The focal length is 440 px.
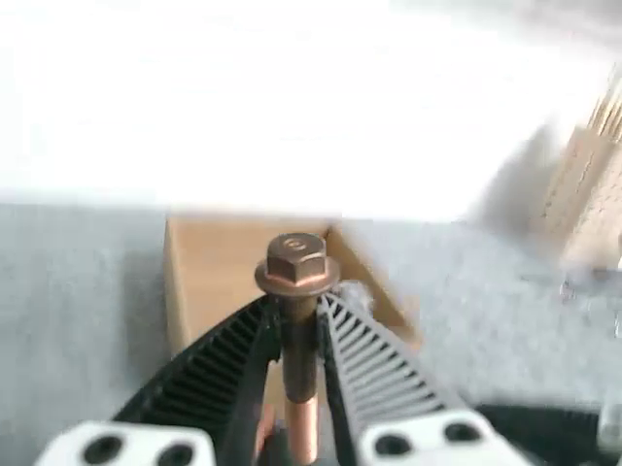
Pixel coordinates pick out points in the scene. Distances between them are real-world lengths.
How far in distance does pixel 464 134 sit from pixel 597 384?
31.7 cm

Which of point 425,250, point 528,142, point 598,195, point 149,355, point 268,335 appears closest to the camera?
point 268,335

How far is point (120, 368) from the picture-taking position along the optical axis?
260 millimetres

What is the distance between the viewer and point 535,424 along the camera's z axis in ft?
0.586

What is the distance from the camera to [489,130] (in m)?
0.551

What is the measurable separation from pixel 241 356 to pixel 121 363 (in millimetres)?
197

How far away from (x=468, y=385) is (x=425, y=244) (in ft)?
0.626

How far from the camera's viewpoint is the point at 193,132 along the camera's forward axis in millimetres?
443

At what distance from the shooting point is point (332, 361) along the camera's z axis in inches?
3.84

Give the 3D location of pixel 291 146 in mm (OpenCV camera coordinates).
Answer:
(-22, -96, 483)

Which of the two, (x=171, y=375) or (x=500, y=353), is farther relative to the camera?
(x=500, y=353)

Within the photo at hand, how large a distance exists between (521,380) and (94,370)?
28.9cm

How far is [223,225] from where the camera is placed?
36.6cm

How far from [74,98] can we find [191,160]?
0.118 meters

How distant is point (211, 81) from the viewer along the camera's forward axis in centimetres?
41.9

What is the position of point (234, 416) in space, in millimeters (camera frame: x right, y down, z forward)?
(-15, 35, 85)

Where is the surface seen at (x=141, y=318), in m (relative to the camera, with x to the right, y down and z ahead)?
(-0.114, 0.058, 0.296)

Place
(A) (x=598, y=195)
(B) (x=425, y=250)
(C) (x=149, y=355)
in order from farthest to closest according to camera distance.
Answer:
(A) (x=598, y=195)
(B) (x=425, y=250)
(C) (x=149, y=355)

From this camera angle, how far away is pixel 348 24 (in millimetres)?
428

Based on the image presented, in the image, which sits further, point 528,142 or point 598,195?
point 528,142

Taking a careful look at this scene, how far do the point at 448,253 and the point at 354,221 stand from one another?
105 millimetres

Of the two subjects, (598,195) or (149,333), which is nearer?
(149,333)

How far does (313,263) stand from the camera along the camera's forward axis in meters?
0.105
